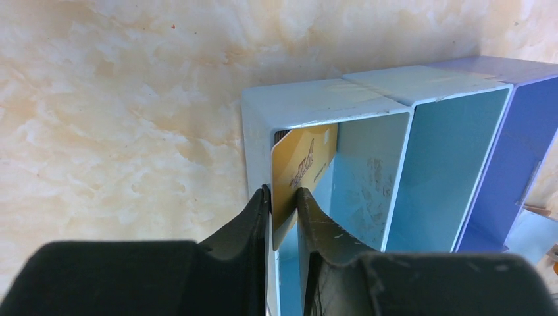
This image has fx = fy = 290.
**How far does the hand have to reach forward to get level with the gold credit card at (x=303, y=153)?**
0.016 meters

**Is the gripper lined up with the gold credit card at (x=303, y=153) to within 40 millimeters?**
yep

